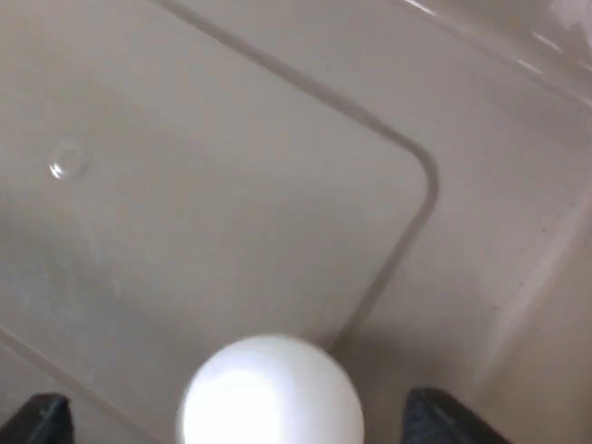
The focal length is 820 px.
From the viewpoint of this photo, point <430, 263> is 214 mm away.
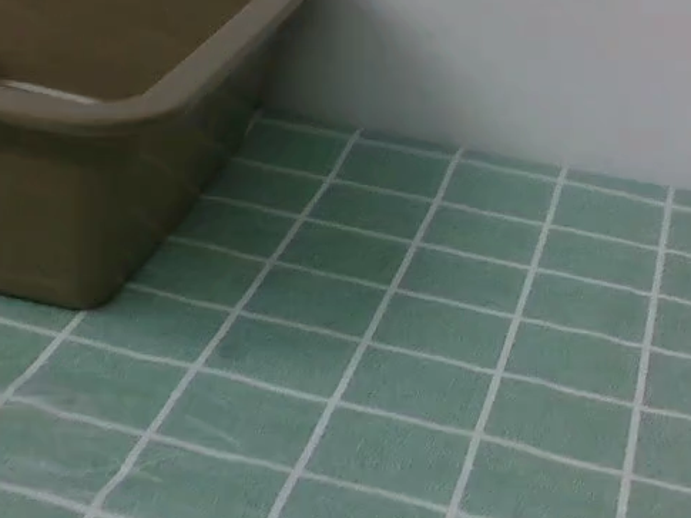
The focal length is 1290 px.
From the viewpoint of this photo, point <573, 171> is 590 mm away.
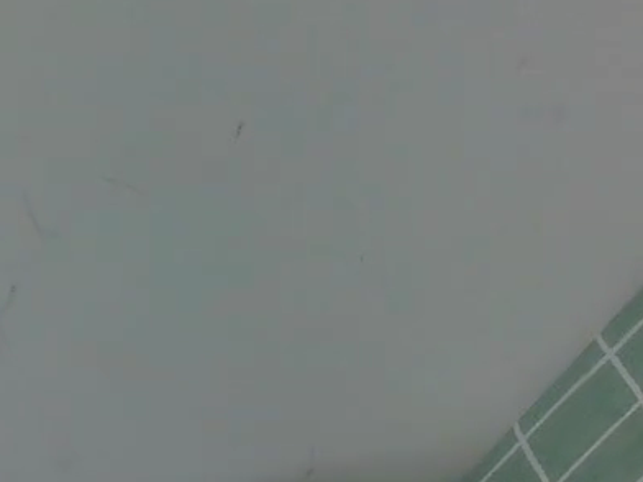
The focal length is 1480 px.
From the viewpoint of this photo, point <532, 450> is 605 mm away.
